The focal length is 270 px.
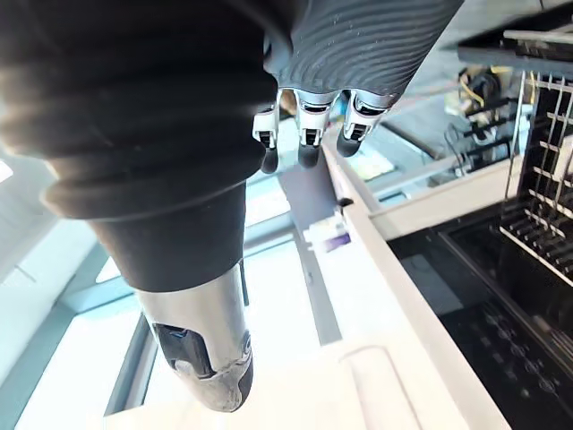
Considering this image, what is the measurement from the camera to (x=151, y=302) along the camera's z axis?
0.07 meters

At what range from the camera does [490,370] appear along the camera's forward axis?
14.10 inches

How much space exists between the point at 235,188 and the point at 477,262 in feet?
1.91

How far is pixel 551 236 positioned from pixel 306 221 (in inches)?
35.08

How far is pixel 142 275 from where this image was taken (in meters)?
0.06

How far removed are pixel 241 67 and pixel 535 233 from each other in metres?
0.66

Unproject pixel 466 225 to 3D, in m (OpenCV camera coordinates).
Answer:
(0.399, 0.000, 0.580)

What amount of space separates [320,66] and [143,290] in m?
0.09

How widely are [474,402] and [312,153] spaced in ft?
1.15

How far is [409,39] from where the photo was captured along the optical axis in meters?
0.08

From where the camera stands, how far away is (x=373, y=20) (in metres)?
0.07

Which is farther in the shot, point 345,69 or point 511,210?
point 511,210

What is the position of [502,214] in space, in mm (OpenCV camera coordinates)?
(459, -22, 559)

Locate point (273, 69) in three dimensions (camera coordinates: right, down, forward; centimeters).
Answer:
(-0.2, -4.2, 7.4)

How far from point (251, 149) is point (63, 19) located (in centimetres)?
3.7

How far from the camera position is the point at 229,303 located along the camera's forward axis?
0.240 ft

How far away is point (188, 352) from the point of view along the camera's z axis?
73 millimetres

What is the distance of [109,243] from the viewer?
61mm

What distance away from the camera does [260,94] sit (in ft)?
0.20

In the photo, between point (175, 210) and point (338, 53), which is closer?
point (175, 210)

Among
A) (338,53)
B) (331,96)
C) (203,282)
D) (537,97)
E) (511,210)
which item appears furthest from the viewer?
(511,210)

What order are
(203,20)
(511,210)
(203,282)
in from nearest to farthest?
(203,20)
(203,282)
(511,210)

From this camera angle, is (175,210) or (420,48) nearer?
(175,210)
